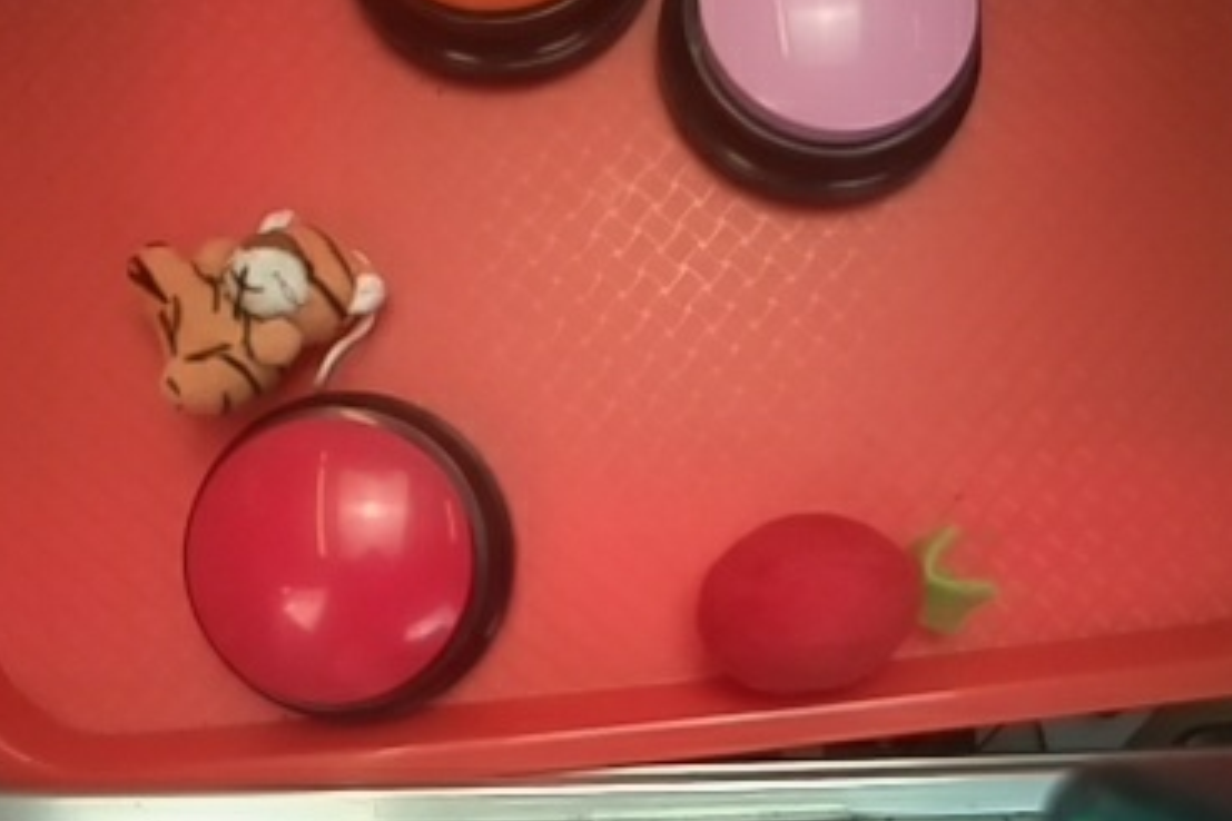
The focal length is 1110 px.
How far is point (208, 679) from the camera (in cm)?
28.6
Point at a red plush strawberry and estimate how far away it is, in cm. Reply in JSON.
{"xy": [816, 602], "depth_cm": 26.0}
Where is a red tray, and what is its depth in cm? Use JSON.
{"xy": [1123, 328], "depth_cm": 29.7}
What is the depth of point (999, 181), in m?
0.298
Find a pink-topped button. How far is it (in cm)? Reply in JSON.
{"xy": [829, 21], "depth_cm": 26.4}
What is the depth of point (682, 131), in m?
0.295
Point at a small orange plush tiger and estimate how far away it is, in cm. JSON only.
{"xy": [252, 312], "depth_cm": 26.6}
